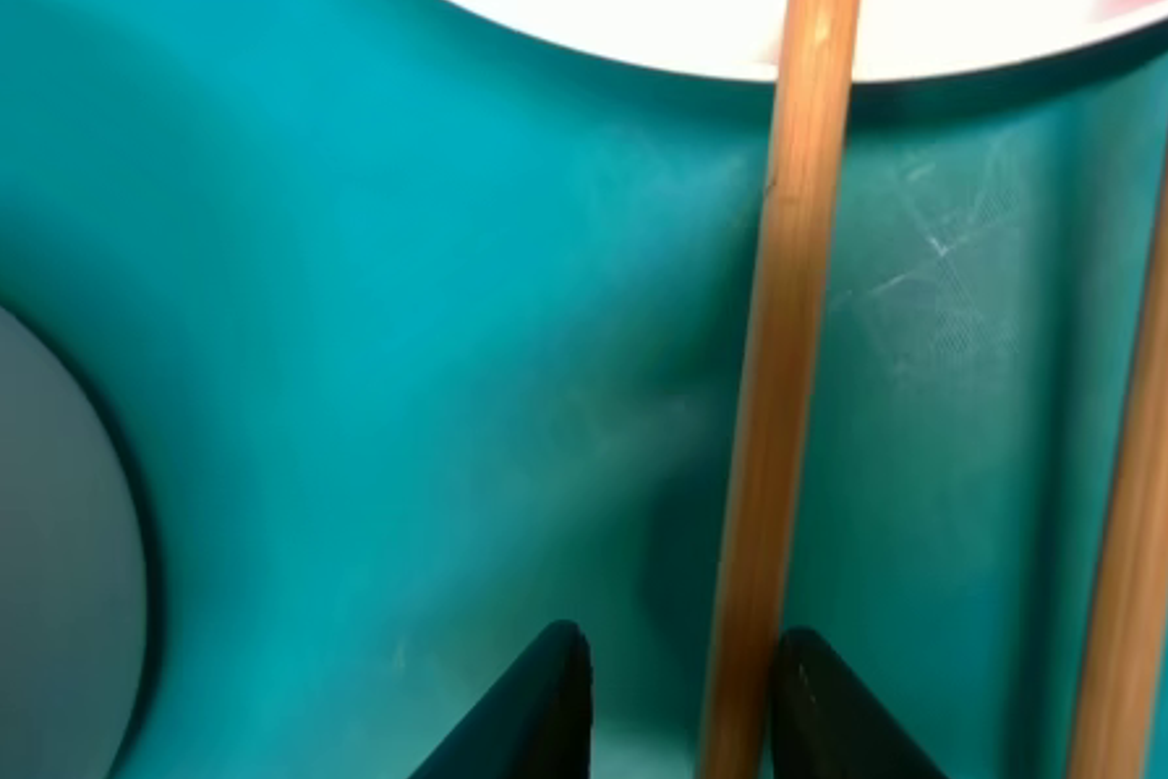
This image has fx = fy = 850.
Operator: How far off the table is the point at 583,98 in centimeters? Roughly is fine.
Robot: 0
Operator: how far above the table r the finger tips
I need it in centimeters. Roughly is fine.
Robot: 2
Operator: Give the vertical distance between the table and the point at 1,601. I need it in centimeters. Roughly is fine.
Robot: 3
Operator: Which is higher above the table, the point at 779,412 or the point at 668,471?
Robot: point at 779,412
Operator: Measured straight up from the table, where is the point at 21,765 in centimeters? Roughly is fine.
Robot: 3
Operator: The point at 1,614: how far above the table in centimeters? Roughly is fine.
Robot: 3
